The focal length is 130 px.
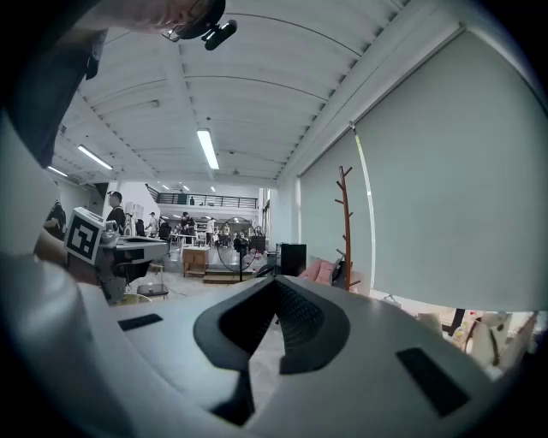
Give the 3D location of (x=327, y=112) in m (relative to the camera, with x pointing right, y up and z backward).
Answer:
(0.725, 1.441, -1.461)

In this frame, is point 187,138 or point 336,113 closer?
point 336,113

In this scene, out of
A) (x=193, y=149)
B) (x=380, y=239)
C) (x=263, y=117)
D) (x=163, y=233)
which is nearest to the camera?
(x=380, y=239)

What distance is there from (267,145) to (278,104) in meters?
1.003

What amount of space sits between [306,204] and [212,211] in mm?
3423

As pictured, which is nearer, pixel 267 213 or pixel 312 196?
pixel 312 196

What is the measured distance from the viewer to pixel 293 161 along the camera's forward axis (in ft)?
9.230

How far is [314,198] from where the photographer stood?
2.430 metres

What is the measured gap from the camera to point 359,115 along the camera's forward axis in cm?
119.6

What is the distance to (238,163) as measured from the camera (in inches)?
129.08

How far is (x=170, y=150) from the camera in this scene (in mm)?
2401

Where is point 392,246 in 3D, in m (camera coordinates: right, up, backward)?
(1.091, -0.299, -0.946)

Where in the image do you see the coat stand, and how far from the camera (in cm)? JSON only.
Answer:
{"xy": [347, 224], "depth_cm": 89.5}

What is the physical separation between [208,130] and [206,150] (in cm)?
53.9

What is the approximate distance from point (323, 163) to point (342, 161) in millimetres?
534

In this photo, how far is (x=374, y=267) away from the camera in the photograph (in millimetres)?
1107

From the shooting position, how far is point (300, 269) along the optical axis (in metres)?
1.937

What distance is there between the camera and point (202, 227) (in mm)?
4204
